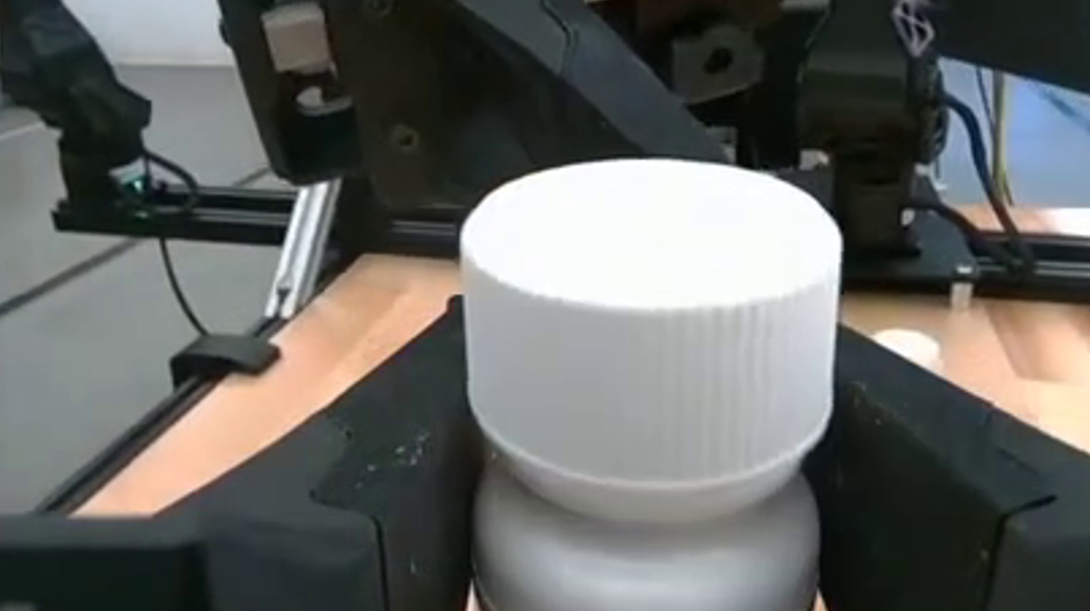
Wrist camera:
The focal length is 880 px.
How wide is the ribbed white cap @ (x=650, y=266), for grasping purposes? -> Looks like 31 millimetres.
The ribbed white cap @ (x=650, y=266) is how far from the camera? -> Close to 72 millimetres.
